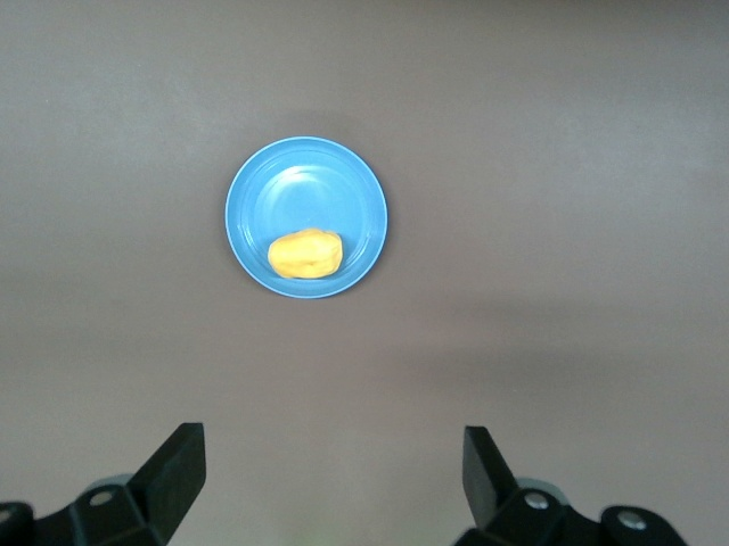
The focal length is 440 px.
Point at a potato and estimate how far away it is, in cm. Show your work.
Location: (305, 254)
Opposite edges: (268, 254), (342, 254)
Span in the image = 342 - 268 = 74 px
Real span: about 8.9 cm
Distance = focal length * real span / span in the image = 440 * 8.9 / 74 = 52.9 cm
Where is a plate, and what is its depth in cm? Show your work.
Location: (309, 188)
Opposite edges: (224, 217), (387, 217)
Span in the image = 387 - 224 = 163 px
Real span: about 20.1 cm
Distance = focal length * real span / span in the image = 440 * 20.1 / 163 = 54.3 cm
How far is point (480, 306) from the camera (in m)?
0.59
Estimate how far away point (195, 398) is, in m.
0.60
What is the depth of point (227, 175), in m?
0.55
